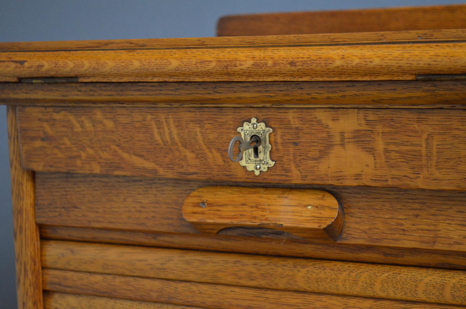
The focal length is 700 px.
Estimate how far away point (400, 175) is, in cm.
52.8
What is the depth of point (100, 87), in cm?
56.4
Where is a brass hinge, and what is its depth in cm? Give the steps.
Position in the image: (48, 80)
Endpoints: (19, 80), (77, 80)
Size in the image = 77 − 19 = 58 px
Real size ≈ 4.7 cm
Depth = focal length × real size ÷ size in the image = 700 × 4.7 ÷ 58 = 56.7 cm
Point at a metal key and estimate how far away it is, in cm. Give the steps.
Position in the image: (242, 146)
Endpoints: (228, 154), (258, 138)
Size in the image = √((258 − 228)² + (154 − 138)²) = 34 px
Real size ≈ 2.7 cm
Depth = focal length × real size ÷ size in the image = 700 × 2.7 ÷ 34 = 55.6 cm
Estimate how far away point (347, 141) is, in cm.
53.4
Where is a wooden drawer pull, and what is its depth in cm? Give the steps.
Position in the image: (264, 210)
Endpoints: (183, 205), (343, 216)
Size in the image = √((343 − 183)² + (216 − 205)²) = 160 px
Real size ≈ 12.5 cm
Depth = focal length × real size ÷ size in the image = 700 × 12.5 ÷ 160 = 54.7 cm
